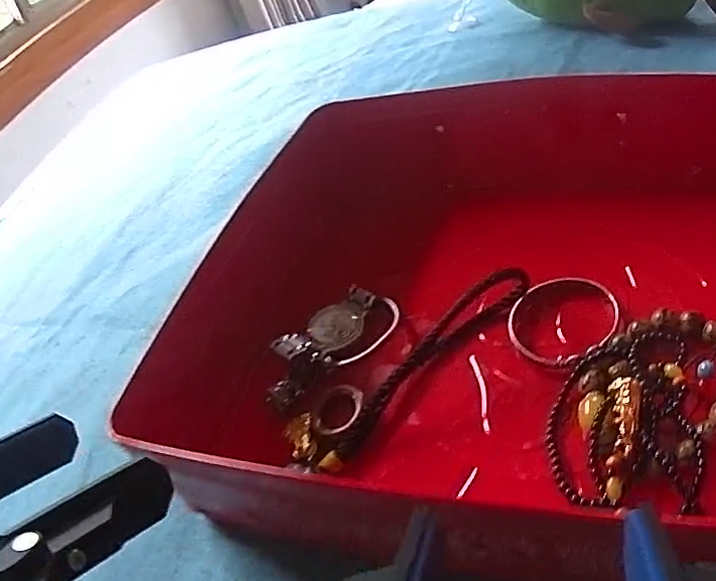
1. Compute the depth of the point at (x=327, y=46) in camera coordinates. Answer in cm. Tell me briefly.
64.7 centimetres, roughly.
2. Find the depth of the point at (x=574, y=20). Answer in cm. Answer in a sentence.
Its depth is about 46.3 centimetres.
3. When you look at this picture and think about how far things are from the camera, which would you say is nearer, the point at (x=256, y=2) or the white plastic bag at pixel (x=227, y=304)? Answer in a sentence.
The camera can't see the white plastic bag from here.
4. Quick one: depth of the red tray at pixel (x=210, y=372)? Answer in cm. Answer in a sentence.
It's about 28.8 centimetres away.
